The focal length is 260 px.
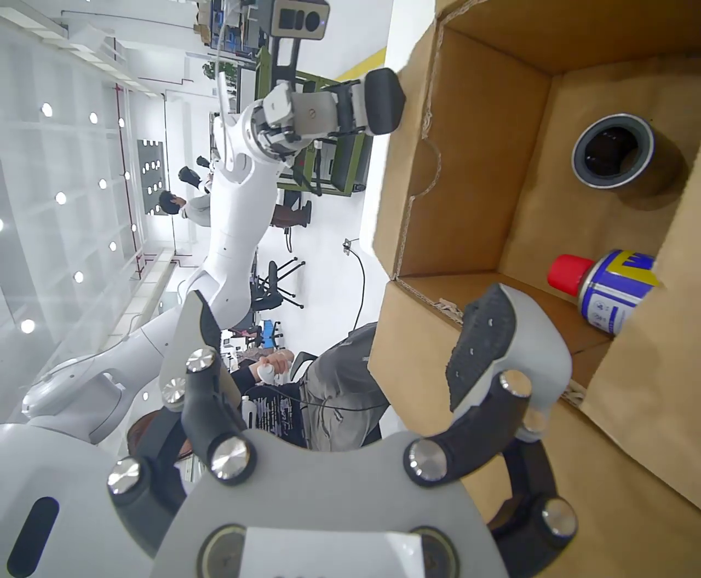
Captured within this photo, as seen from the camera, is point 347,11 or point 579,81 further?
point 347,11

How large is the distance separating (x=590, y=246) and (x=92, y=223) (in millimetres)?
6319

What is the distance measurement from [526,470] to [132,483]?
10.5 centimetres

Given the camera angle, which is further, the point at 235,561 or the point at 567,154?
the point at 567,154

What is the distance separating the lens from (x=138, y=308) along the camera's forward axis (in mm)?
5186

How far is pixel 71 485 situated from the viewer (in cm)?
24.1

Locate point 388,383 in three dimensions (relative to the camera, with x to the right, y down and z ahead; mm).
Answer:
(51, 111, 278)

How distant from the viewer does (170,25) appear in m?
4.131

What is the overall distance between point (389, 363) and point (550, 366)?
0.215 metres

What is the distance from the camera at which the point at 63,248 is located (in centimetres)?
380.6

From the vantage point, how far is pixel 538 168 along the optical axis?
270mm

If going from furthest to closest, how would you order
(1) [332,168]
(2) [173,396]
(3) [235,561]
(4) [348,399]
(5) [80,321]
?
(5) [80,321] > (1) [332,168] > (4) [348,399] > (2) [173,396] > (3) [235,561]

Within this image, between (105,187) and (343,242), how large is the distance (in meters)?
5.290

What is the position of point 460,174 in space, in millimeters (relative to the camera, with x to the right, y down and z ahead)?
(120, -107, 256)

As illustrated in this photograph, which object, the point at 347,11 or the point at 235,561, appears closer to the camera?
the point at 235,561

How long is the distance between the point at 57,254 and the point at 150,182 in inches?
95.48

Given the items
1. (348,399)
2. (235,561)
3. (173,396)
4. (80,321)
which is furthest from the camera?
(80,321)

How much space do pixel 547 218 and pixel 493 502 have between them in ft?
0.876

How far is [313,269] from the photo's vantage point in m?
3.036

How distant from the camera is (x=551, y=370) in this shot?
0.071 metres

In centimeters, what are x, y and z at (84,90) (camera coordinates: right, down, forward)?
(-433.8, -325.0, 398.2)

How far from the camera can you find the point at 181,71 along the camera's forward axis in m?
4.924

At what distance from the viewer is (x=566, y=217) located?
0.248 metres
